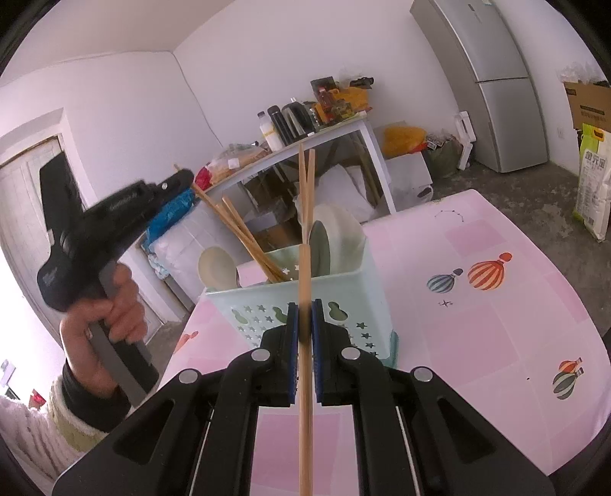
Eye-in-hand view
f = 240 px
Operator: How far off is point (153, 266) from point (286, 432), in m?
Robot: About 1.5 m.
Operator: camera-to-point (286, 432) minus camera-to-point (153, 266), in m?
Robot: About -1.2 m.
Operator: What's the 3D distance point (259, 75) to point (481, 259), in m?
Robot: About 2.5 m.
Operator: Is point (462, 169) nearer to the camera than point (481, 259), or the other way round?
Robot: Point (481, 259).
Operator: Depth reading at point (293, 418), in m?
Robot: About 0.2 m.
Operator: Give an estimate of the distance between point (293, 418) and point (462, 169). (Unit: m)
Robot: About 2.2 m.
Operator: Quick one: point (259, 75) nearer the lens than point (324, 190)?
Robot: No.
